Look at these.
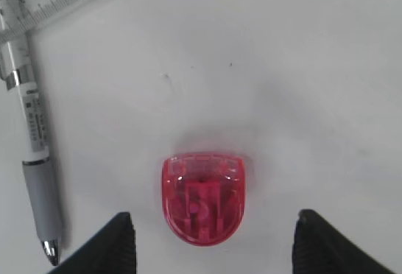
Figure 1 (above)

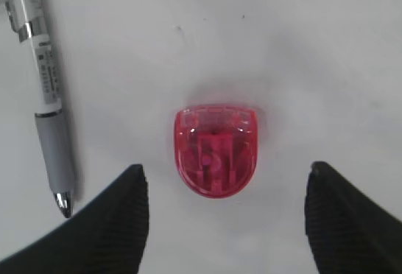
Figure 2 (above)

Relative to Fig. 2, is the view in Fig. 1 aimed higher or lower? higher
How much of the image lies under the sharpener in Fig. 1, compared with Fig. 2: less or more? less
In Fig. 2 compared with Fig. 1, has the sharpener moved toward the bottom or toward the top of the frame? toward the top
